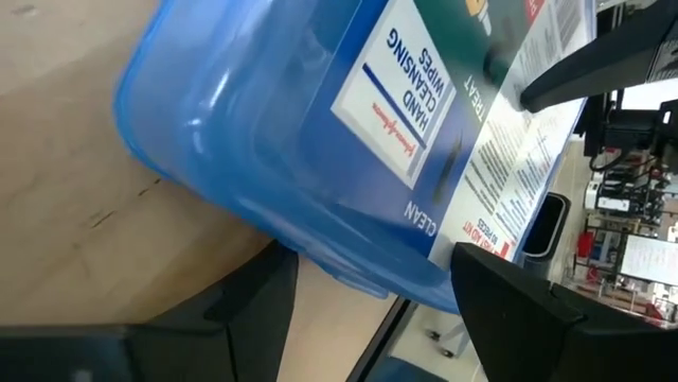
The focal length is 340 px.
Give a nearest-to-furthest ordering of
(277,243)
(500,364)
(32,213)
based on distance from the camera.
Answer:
1. (32,213)
2. (500,364)
3. (277,243)

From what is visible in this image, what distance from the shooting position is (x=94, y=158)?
0.062 m

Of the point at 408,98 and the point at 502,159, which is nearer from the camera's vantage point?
the point at 408,98

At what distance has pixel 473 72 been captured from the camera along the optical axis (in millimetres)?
90

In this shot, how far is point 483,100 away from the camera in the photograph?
0.097 metres

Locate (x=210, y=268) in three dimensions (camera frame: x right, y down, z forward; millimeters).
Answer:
(-32, 18, 83)

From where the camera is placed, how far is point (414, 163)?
0.081m

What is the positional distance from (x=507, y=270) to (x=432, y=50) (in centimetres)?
5.5

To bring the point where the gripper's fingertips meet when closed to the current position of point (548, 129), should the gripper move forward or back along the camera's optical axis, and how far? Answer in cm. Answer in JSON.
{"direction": "forward", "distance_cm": 2.5}

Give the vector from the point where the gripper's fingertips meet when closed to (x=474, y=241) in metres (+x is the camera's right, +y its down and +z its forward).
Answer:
(0.033, -0.004, 0.001)

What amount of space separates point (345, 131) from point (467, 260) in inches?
2.03

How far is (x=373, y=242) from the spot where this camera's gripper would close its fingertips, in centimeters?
3.4

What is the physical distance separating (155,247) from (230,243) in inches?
0.70

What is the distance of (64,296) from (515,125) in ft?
0.420

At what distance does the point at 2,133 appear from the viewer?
0.053 meters

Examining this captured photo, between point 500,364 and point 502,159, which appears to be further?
point 502,159

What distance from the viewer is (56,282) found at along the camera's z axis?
6.2cm

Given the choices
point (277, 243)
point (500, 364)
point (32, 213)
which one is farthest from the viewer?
point (277, 243)

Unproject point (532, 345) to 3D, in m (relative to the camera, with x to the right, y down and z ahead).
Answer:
(0.037, 0.029, 0.066)

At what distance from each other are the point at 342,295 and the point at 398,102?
7.9cm

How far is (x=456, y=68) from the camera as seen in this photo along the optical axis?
0.279ft

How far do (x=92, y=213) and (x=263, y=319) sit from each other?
0.128 feet

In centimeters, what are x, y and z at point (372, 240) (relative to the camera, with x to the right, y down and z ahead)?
(0.7, 1.0, 7.7)

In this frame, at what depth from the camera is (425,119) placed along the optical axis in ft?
0.263

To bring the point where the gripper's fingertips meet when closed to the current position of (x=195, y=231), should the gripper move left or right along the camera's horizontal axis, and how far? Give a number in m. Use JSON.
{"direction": "left", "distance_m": 0.044}

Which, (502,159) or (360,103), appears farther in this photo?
(502,159)

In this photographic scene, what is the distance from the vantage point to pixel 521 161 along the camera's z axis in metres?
0.123
